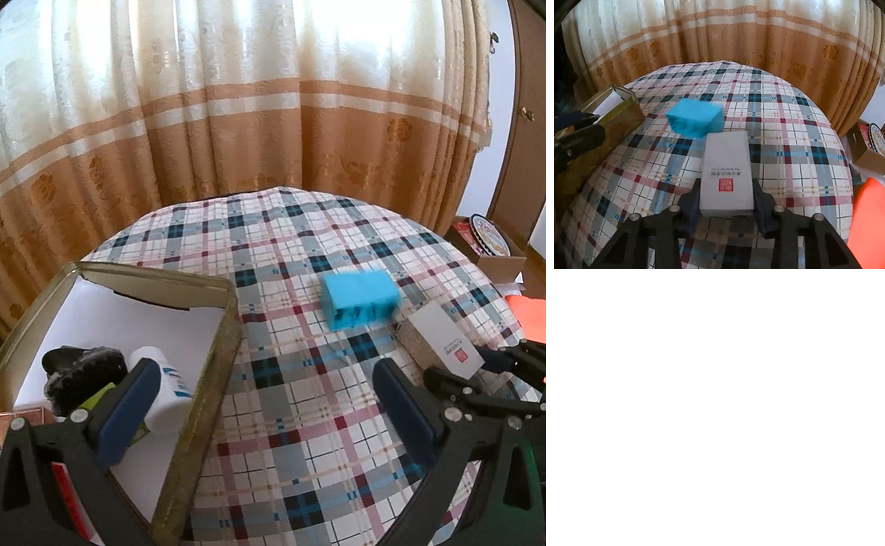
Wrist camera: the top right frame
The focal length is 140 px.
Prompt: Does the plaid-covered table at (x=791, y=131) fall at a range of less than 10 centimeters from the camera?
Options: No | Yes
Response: No

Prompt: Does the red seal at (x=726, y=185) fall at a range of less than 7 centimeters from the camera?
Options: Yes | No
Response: No

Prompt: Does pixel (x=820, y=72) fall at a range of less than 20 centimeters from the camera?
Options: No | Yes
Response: No

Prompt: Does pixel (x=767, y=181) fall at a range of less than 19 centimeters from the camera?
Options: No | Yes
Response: Yes

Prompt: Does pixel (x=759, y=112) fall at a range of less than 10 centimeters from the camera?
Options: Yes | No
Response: No

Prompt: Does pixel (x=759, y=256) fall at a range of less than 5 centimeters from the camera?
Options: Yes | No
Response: No

